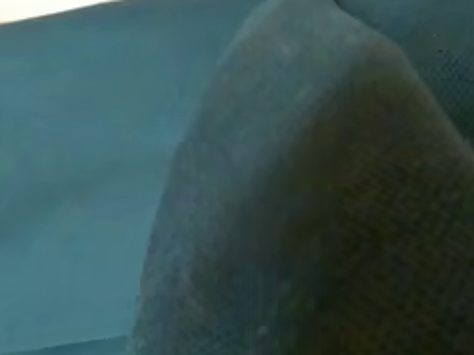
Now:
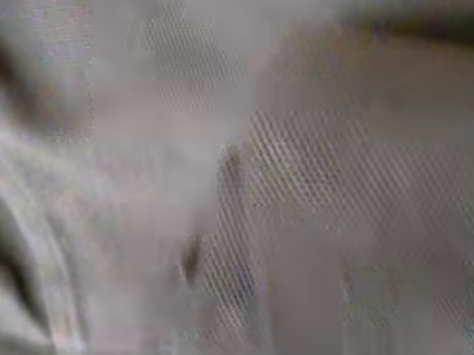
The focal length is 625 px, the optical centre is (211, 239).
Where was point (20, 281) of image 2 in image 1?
out of view
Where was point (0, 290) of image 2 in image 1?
out of view
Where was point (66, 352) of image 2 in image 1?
out of view
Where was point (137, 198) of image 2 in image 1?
out of view
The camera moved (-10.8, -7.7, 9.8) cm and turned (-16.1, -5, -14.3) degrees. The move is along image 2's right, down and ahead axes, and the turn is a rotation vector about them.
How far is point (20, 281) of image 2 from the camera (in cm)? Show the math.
Same point in image 1: out of view, so can't triangulate
Depth ≈ 17.1 cm
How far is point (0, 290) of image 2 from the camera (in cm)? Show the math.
Same point in image 1: out of view, so can't triangulate
Depth ≈ 16.9 cm
